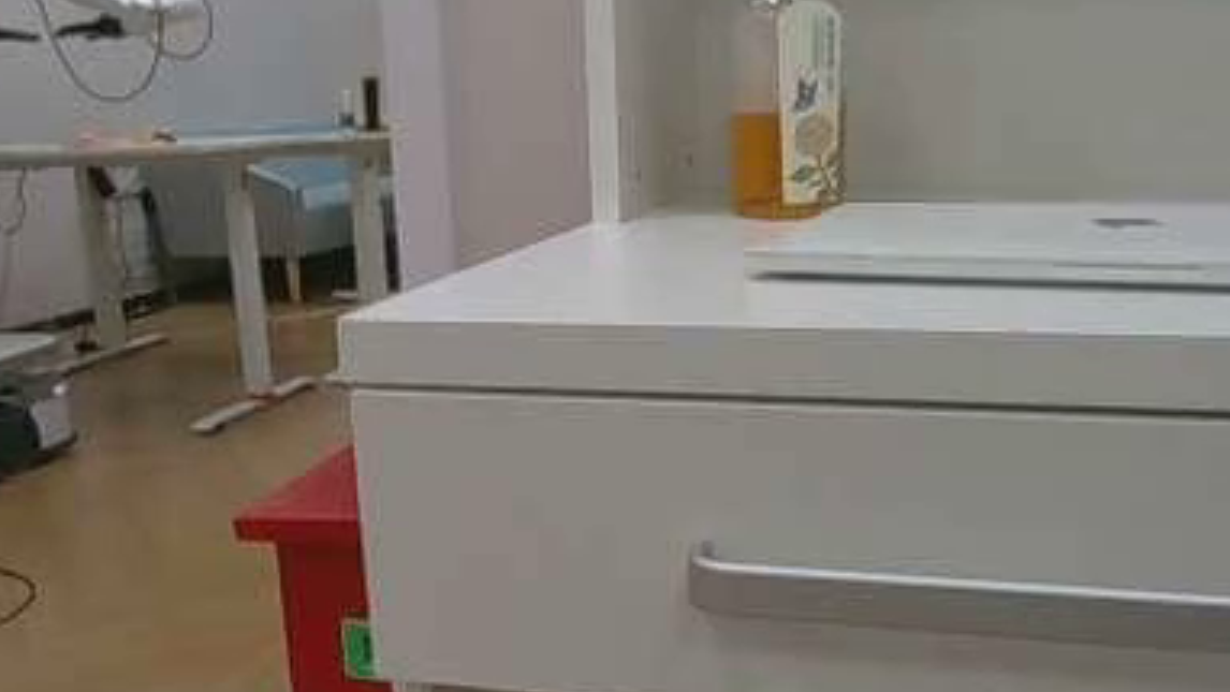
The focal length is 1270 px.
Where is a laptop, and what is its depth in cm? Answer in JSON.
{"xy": [932, 249], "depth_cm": 48.9}
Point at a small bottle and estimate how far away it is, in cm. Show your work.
Position in the image: (790, 30)
Edge pixels: (735, 41), (842, 41)
Apparent span = 842 - 735 = 107 px
Physical span ~ 5.8 cm
Depth = focal length * physical span / apparent span = 1270 * 5.8 / 107 = 68.8 cm
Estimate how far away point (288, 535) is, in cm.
70.2
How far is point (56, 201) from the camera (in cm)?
437.7
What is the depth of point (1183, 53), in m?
0.83
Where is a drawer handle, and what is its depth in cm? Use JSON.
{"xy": [932, 603], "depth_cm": 39.0}
